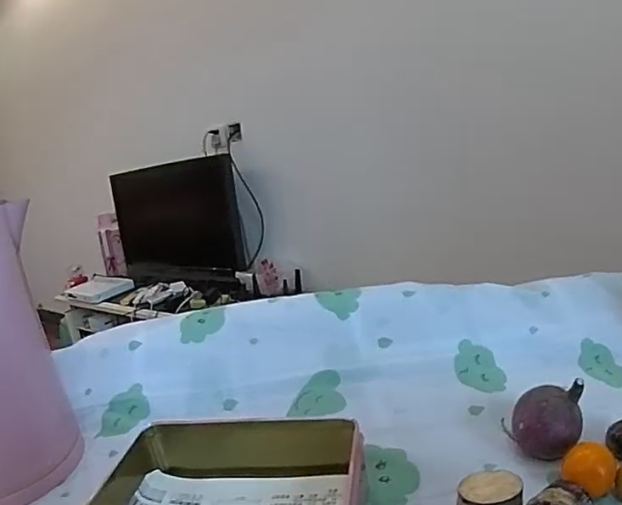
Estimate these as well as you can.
[request] Pick the farther one: point (323, 501) or point (565, 23).
[reply] point (565, 23)
[request] Find the real distance, not the image one, between point (579, 204) and point (53, 280). Report lengths in centimeters. Round it. Write numbers in words.
[reply] three hundred eleven centimetres
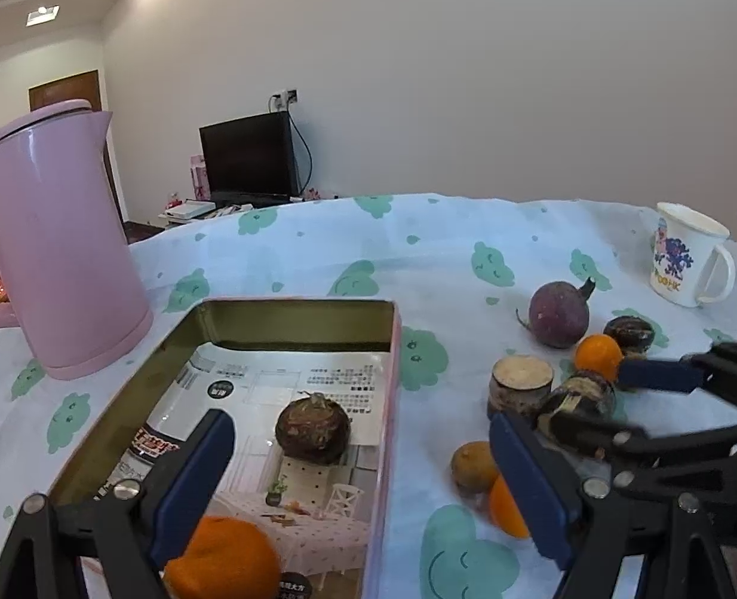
[request] Pick the farther one: point (487, 83) or point (294, 5).
[reply] point (294, 5)
[request] Find the real distance, not the image one, between point (224, 499) and point (294, 5). Report lengths in centimeters. Round it. Write numbers in words.
[reply] one hundred ninety-eight centimetres
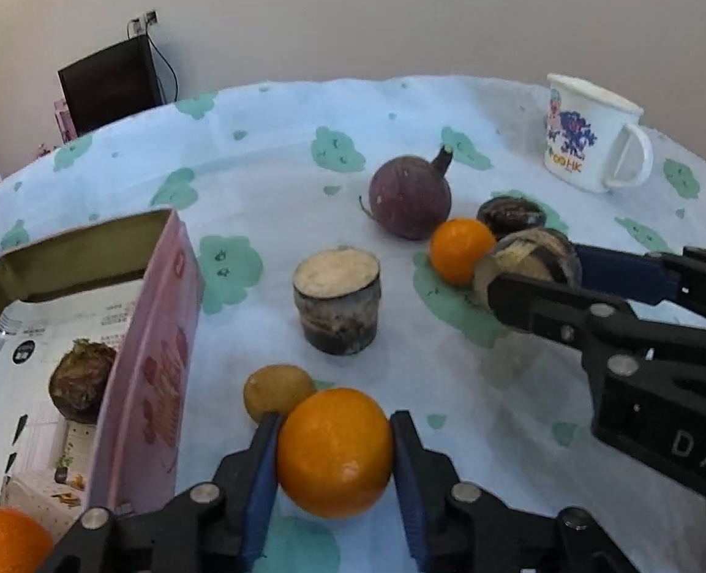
[request] Pick the farther one: point (331, 73) or point (56, 134).
[reply] point (56, 134)
[request] Find the real distance, not the image one, between point (303, 255) and point (459, 335). Report lengths in centimeters. Round it. Write numbers in words.
[reply] ten centimetres
